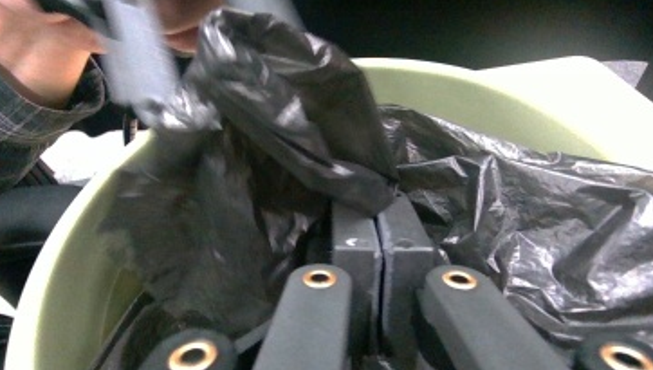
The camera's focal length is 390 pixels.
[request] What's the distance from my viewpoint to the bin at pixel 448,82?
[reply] 7.7 inches
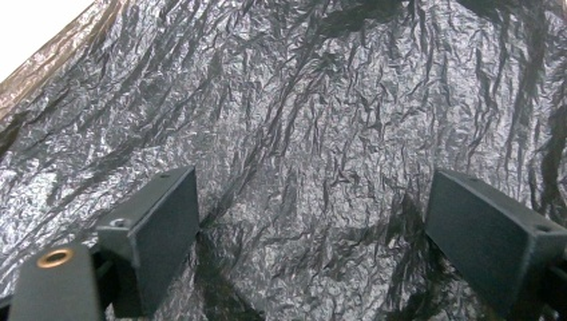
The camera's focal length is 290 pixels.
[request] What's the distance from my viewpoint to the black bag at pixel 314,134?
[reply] 4.6 inches
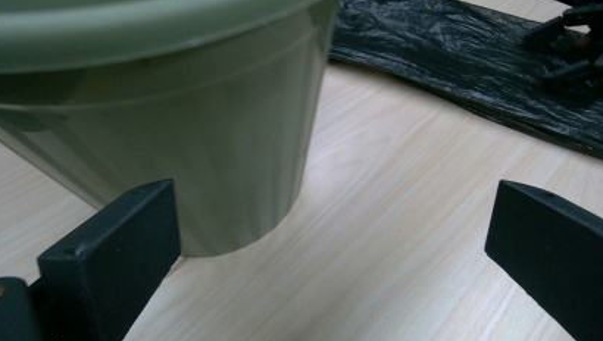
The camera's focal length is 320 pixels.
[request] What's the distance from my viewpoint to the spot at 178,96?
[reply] 4.5 inches
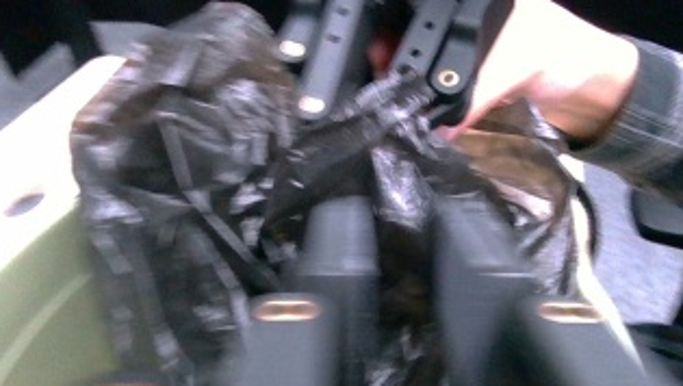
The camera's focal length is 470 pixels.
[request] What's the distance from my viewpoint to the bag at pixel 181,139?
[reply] 4.8 inches
